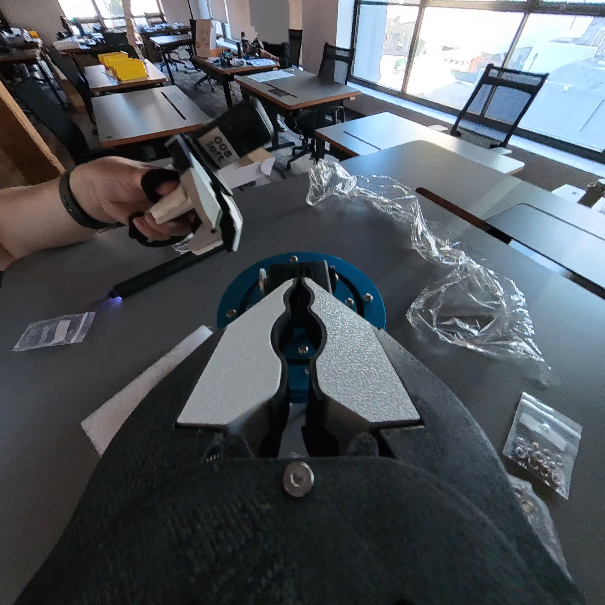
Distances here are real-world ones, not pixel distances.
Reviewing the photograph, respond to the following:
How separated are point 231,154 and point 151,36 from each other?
7.45 m

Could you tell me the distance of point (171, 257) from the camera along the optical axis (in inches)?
13.11

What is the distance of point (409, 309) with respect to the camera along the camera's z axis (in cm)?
26.6

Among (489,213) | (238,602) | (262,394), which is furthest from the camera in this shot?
(489,213)

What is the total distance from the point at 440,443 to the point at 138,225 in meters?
0.31

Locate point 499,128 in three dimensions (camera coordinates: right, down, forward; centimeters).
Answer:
(147.1, -130.1, 189.4)

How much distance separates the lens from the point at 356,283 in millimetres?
195

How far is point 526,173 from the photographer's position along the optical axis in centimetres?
246.5

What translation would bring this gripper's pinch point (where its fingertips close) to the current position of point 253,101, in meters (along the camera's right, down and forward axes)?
(-0.049, -0.194, 0.109)

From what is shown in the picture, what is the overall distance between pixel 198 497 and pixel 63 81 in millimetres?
6636

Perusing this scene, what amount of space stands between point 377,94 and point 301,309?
4.86 meters

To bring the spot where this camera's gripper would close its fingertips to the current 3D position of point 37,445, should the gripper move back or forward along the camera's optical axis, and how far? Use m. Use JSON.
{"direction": "forward", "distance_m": 0.045}

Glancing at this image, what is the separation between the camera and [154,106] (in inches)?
83.60

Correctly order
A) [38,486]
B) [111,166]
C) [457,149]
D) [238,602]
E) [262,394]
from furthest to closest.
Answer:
1. [457,149]
2. [111,166]
3. [38,486]
4. [262,394]
5. [238,602]

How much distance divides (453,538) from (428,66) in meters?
4.60

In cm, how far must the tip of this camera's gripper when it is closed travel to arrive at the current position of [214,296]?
16.9

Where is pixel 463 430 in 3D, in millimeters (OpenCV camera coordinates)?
(40, 32, 62)

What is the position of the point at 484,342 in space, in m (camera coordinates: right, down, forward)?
(0.176, 0.039, 0.244)

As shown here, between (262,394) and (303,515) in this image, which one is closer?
(303,515)

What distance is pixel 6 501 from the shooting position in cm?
17.7

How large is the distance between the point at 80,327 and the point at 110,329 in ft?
0.10

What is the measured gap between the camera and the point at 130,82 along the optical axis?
2.62 metres

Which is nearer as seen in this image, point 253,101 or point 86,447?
point 86,447

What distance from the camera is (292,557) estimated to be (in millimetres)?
41

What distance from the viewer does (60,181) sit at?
0.29m

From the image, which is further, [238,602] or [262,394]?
[262,394]

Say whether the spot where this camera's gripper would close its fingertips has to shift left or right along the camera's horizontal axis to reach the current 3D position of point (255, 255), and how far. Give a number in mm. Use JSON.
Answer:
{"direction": "left", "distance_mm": 61}
